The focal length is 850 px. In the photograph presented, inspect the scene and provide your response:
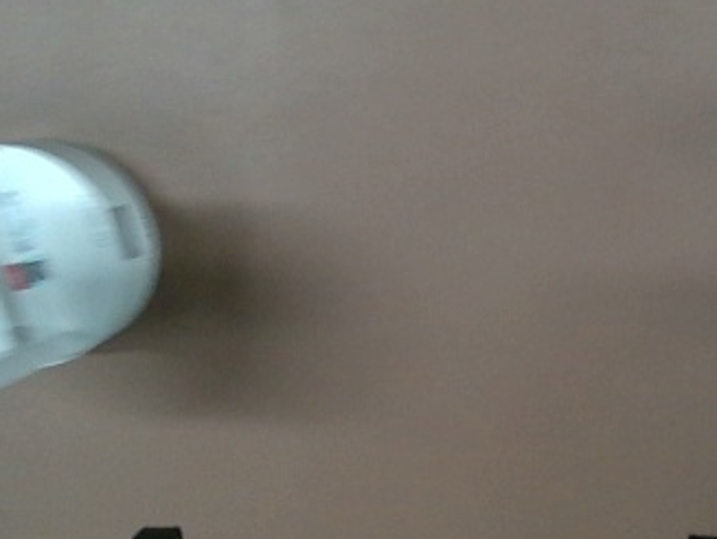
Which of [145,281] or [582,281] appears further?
[145,281]

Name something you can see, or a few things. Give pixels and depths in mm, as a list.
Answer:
- white round container (25, 244): 460 mm

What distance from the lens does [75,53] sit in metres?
0.466

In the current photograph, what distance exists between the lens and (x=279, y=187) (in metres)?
0.460

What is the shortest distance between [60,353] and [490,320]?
21.9cm

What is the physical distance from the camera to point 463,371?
0.463 meters

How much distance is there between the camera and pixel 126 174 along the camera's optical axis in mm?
476

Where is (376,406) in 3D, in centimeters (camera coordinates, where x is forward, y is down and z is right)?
(47.9, 7.6, 1.1)

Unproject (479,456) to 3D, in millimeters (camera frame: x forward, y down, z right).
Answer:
(473, 105, 68)

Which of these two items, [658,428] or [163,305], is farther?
[163,305]

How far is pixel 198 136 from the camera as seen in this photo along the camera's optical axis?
46.3cm

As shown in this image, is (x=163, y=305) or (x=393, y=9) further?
(x=163, y=305)

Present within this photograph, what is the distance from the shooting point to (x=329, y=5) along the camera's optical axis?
0.432 meters

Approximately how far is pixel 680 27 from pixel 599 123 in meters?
0.061

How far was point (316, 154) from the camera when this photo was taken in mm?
451

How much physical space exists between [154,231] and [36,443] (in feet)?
0.503

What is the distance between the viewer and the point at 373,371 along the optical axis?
474mm
